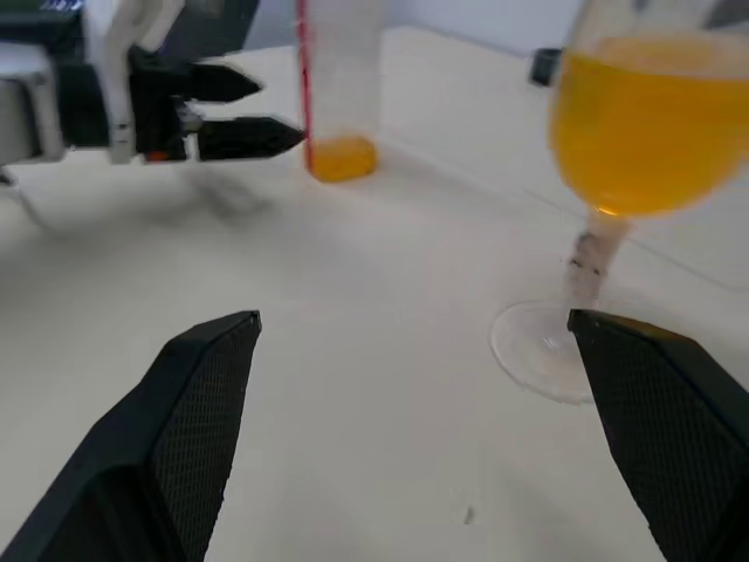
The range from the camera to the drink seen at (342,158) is 0.363 m.
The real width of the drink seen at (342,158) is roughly 0.033 m.
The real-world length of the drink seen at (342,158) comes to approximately 0.058 m.
